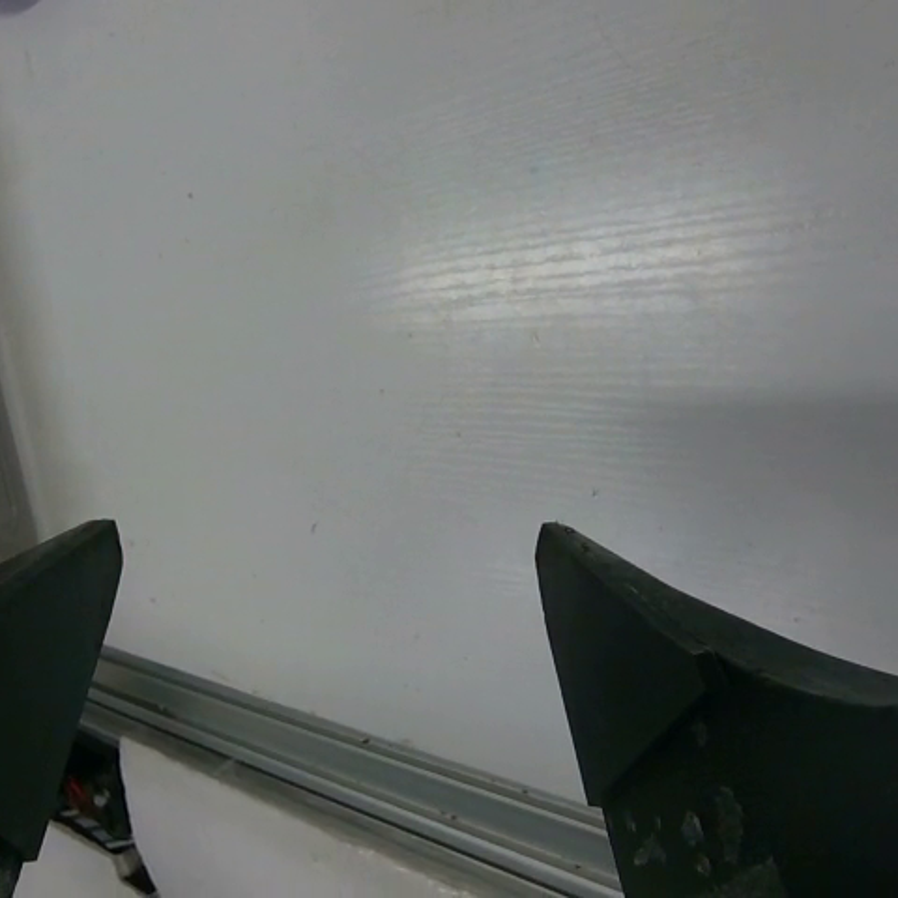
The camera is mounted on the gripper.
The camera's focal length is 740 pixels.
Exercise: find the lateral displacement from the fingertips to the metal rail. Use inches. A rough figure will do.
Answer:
Maybe 4 in right.
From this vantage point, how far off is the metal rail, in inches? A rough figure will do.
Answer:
13 in or so.
